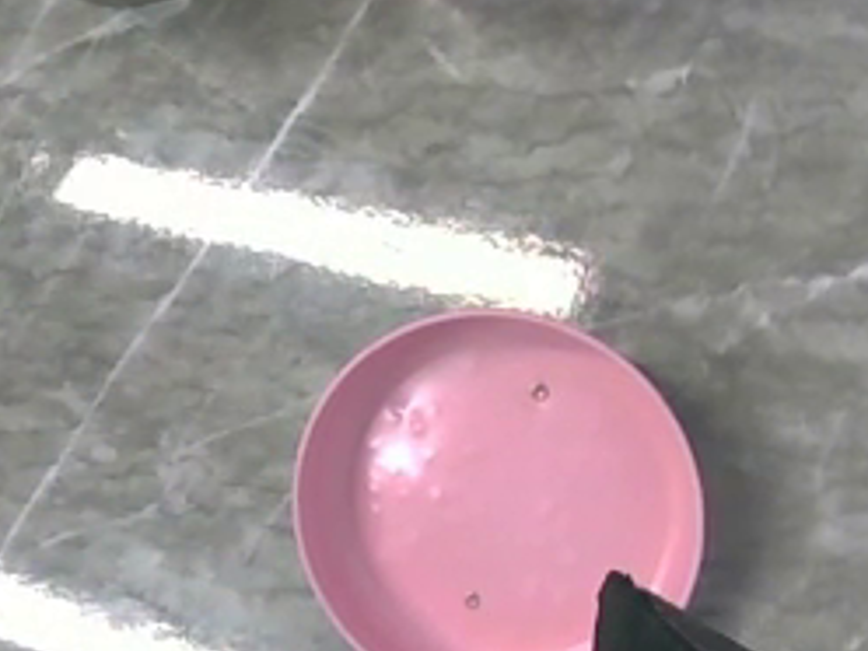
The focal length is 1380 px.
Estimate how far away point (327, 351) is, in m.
0.428
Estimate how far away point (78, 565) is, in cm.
46.2
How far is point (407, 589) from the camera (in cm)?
40.5
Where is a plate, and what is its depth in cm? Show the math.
Position in the image: (488, 463)
Edge pixels: (354, 644), (631, 367)
Size in pixels = √((631 - 354)² + (644 - 367)²) = 392 px
Real size ≈ 11.0 cm
Distance = focal length · real size / size in pixels = 1380 · 11.0 / 392 = 38.7 cm
